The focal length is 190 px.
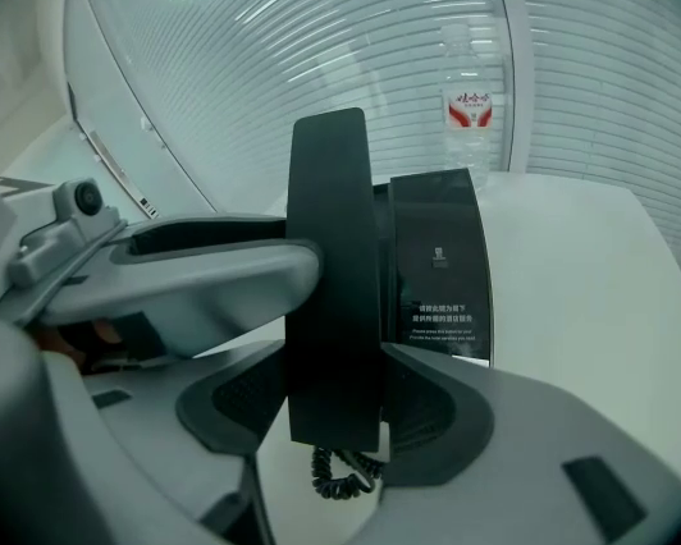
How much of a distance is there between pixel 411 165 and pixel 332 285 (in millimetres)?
401

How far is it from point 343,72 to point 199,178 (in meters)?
0.75

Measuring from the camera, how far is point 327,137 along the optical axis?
0.10m

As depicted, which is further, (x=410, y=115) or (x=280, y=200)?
(x=280, y=200)

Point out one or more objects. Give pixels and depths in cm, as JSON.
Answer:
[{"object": "black telephone handset", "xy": [332, 274], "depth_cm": 9.5}]

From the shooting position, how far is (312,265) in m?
0.08

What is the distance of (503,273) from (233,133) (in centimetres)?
69.5

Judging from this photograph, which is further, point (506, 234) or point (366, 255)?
point (506, 234)

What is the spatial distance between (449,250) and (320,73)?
1.342 ft

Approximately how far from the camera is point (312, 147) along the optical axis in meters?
0.10

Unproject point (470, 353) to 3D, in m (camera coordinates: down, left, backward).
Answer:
(0.058, -0.089, -0.116)

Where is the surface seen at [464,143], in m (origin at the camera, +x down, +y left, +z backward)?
(-0.154, -0.153, -0.182)

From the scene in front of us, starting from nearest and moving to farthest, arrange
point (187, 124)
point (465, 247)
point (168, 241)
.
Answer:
point (168, 241) → point (465, 247) → point (187, 124)

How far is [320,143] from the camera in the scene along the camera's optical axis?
0.10 metres

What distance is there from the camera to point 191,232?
9.2 cm

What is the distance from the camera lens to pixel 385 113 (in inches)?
11.76

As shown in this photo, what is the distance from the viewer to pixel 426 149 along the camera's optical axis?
0.33m

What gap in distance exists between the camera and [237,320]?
0.213 feet
